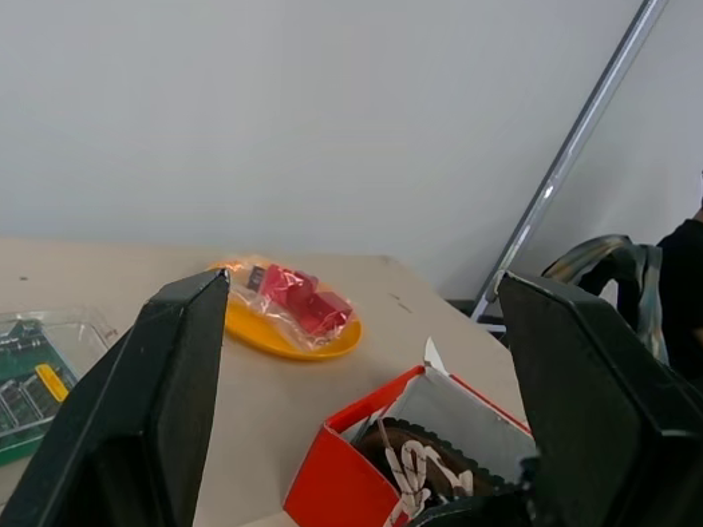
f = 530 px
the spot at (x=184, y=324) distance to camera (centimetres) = 7
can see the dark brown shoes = yes
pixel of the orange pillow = not found
